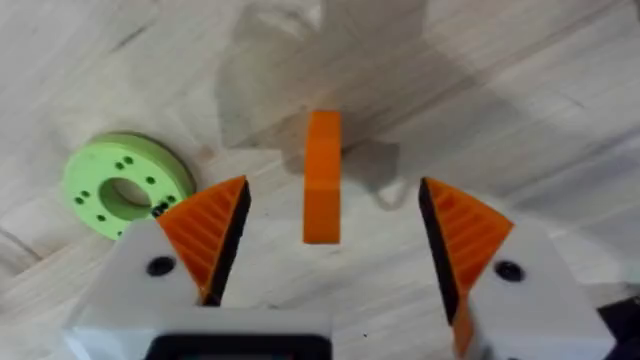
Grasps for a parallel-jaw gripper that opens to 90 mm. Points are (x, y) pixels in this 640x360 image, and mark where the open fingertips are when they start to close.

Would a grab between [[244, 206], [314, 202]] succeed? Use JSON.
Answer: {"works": false, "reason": "finger_hits_object"}

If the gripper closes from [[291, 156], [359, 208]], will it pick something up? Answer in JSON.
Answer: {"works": true}

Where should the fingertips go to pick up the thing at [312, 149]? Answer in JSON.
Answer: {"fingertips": [[287, 180], [361, 178]]}

